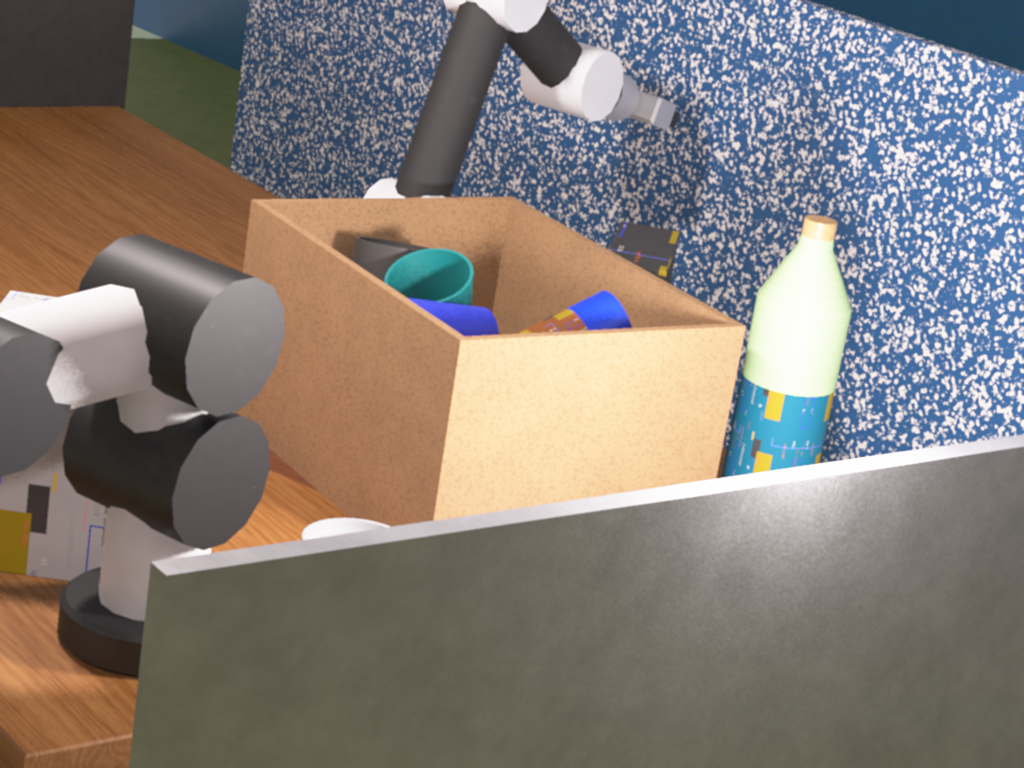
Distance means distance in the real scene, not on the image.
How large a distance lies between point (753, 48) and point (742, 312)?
12.06 inches

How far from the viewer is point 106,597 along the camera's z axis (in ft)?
5.627

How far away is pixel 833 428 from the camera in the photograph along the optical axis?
2539mm

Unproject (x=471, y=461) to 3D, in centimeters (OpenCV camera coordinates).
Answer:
(-3.4, 6.6, 191.2)

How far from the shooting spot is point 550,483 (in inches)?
77.46

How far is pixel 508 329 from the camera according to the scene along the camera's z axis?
2337mm

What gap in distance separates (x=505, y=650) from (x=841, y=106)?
3.678 feet

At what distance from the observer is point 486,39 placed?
7.698 feet

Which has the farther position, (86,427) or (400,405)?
(400,405)

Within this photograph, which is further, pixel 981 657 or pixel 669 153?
pixel 669 153

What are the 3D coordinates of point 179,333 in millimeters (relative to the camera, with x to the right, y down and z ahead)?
(-236, -36, 1599)

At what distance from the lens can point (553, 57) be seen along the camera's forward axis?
7.955 ft

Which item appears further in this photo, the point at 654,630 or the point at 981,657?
the point at 981,657

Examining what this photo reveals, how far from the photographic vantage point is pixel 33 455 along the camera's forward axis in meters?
1.600

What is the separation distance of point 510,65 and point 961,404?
0.864 meters

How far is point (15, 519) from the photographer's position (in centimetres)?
181.1

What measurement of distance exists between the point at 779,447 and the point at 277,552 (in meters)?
0.783
